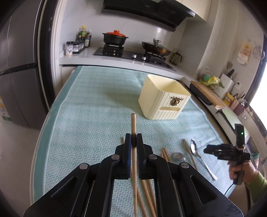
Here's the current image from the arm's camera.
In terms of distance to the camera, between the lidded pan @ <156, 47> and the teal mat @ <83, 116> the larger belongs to the lidded pan.
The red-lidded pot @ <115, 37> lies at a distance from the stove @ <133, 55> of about 22.9 centimeters.
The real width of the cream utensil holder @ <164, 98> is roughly 18.0 centimeters.
